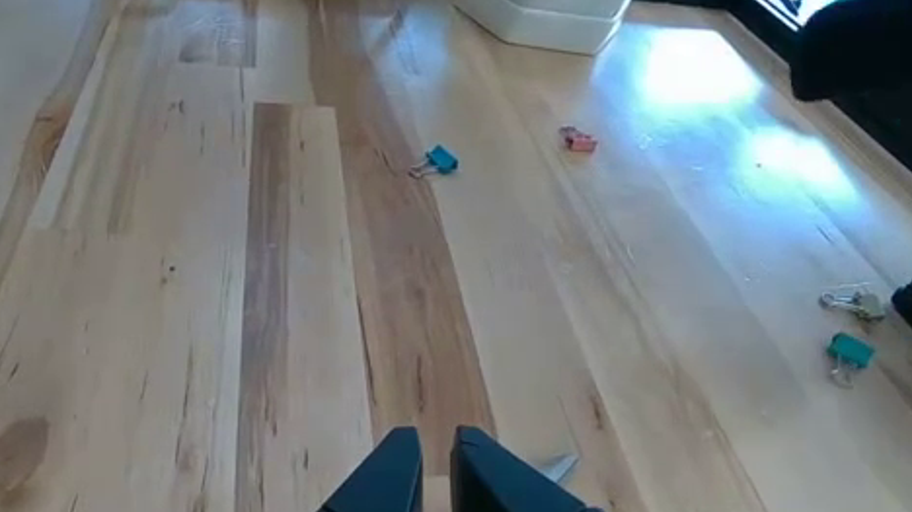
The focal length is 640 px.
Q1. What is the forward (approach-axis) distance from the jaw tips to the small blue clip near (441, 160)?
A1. About 0.240m

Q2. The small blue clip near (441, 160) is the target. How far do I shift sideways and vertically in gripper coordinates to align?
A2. 0.019m right / 0.031m up

